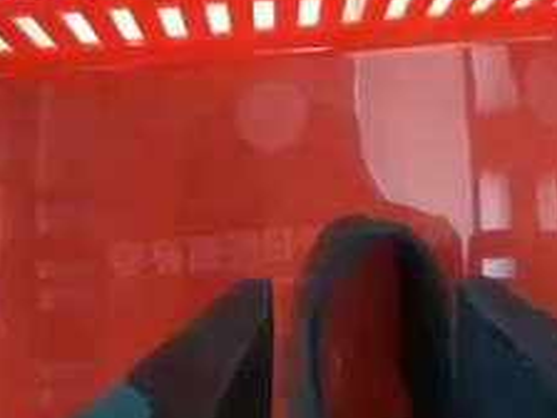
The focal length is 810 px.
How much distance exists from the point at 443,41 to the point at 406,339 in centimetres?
4.9

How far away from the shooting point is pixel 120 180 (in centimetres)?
13.4

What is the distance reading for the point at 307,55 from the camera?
132 millimetres

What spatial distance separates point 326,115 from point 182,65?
2.5 centimetres

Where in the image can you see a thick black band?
(364, 374)

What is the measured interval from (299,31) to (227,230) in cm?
3.5

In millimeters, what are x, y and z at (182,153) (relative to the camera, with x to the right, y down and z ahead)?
(-16, -9, 134)

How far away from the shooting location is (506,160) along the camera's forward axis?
13.3 centimetres

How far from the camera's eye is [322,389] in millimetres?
121

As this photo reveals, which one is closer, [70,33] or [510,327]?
[510,327]

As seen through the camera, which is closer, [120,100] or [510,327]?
[510,327]

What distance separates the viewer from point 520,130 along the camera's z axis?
133 millimetres

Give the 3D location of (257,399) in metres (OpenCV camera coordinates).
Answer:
(-0.002, 0.020, 0.086)

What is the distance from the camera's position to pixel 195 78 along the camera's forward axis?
0.434ft

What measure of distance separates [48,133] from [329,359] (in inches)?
2.29

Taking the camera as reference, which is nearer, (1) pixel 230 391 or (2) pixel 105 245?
(1) pixel 230 391

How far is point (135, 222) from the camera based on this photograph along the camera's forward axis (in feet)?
0.442

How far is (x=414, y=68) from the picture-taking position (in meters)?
0.132
